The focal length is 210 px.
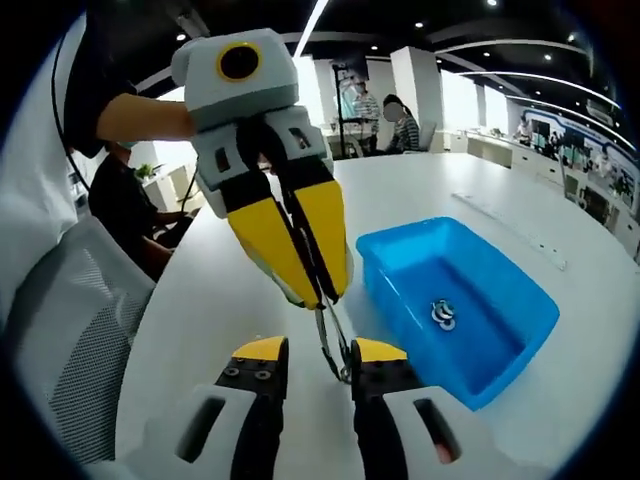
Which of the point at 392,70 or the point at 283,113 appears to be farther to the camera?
the point at 392,70

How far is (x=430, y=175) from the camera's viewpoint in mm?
512

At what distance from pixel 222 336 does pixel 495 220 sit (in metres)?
0.440

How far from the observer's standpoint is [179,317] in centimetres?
19.0

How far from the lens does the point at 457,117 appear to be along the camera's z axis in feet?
11.699

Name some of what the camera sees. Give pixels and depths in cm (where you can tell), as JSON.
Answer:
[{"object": "tweezers", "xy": [329, 335]}, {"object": "blue container", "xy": [420, 271], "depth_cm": 21.2}]

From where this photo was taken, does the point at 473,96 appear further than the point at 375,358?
Yes

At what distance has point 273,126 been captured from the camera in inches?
4.52

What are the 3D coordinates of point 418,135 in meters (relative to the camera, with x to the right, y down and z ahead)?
(1.006, -1.130, 1.816)

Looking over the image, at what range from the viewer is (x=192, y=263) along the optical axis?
0.920 feet

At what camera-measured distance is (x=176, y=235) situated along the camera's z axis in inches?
27.66

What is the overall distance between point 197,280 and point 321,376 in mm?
205

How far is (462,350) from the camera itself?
126mm

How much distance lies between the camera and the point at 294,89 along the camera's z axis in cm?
11.5

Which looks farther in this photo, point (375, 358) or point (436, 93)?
point (436, 93)

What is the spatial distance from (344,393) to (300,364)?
42mm

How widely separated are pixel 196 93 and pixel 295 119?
6.9 centimetres

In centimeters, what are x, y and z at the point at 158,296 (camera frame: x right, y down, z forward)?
(-22.4, 7.1, 22.1)
